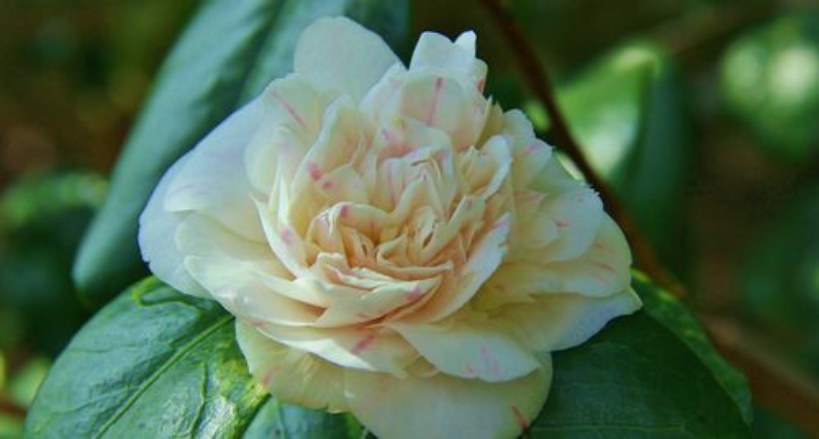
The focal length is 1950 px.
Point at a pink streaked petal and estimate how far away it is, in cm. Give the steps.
Position in the image: (343, 56)
Edges: (297, 46), (398, 63)
Size in the image = √((398 - 297)² + (63 - 46)²) = 102 px
Real size ≈ 1.7 cm
Distance from the camera = focal length × real size / size in the image = 1950 × 1.7 / 102 = 32.5 cm
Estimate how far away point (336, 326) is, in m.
0.292
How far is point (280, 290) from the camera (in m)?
0.291
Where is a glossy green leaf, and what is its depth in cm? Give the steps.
Position in the image: (634, 136)
Edges: (610, 54), (675, 267)
Size in the image = √((675 - 610)² + (267 - 54)²) = 223 px
Real size ≈ 5.7 cm
Distance from the camera = focal length × real size / size in the image = 1950 × 5.7 / 223 = 49.8 cm
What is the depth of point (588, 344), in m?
0.309
